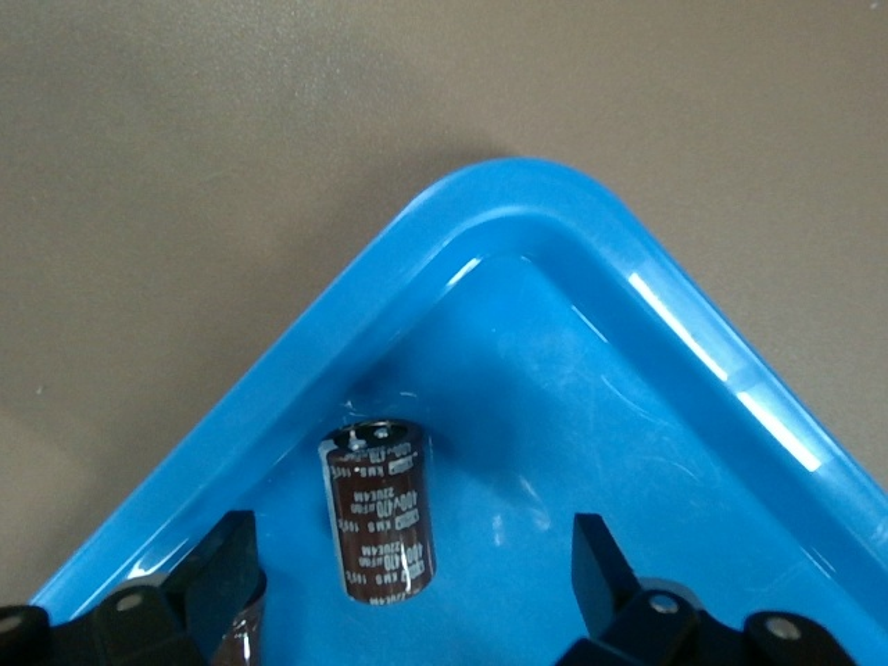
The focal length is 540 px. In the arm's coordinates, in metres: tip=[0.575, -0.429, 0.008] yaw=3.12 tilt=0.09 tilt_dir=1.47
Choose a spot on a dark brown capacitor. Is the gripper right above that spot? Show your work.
Dark brown capacitor: at (376, 515)
Going straight down, the gripper lands at: (414, 542)
Offset right in the picture ≈ -0.008 m
Offset up in the picture ≈ 0.018 m
Picture right, in the arm's axes = (cos(yaw), sin(yaw)) = (cos(3.12), sin(3.12)) = (-1.000, 0.022)
Picture up, in the arm's axes = (-sin(yaw), cos(yaw)) = (-0.022, -1.000)
Move = offset right * picture right + offset up * picture up = -0.008 * (-1.000, 0.022) + 0.018 * (-0.022, -1.000) = (0.008, -0.018) m
Target = tip + move = (0.575, -0.429) + (0.008, -0.018) = (0.583, -0.447) m
Distance to move = sqrt(0.008^2 + (-0.018)^2) = 0.01970 m
Lined up (within 0.02 m)? 0.01970 < 0.02, so yes
